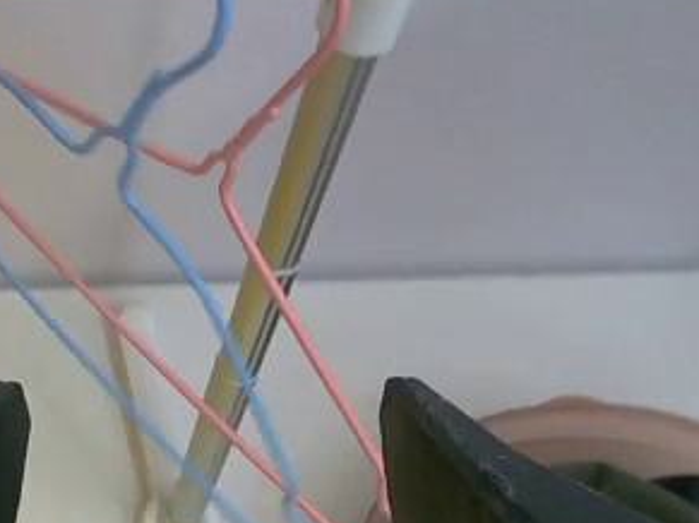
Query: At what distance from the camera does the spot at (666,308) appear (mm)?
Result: 1000 millimetres
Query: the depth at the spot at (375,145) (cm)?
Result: 73.0 centimetres
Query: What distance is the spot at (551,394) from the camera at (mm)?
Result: 876 millimetres
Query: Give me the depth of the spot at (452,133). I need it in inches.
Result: 29.3 inches
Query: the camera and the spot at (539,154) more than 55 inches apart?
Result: no
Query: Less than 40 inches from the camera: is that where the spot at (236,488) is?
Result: yes
